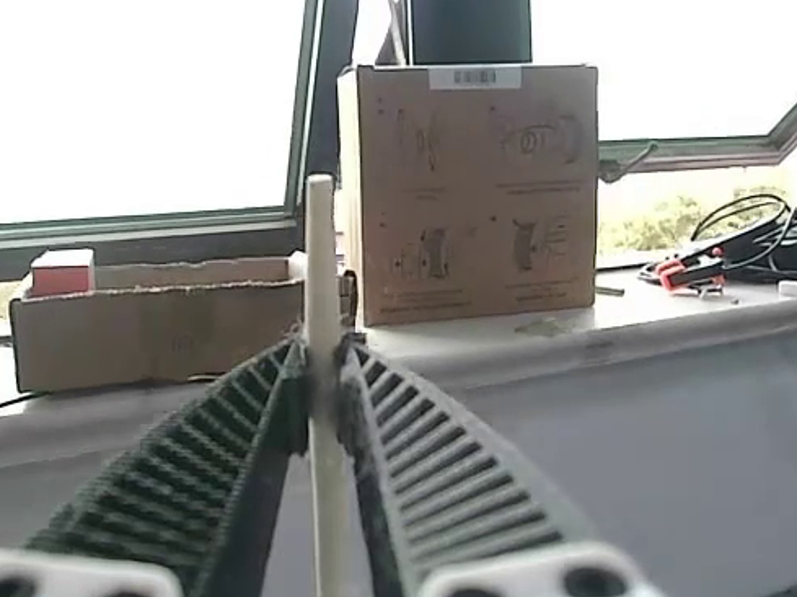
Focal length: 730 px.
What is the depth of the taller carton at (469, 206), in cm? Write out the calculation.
Real size ≈ 18.1 cm
Edges: (467, 66), (472, 314)
Size in the image = √((472 − 467)² + (314 − 66)²) = 248 px
Distance from the camera = focal length × real size ÷ size in the image = 730 × 18.1 ÷ 248 = 53.3 cm
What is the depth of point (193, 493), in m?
0.093
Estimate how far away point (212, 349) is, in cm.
40.9
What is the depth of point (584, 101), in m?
0.554
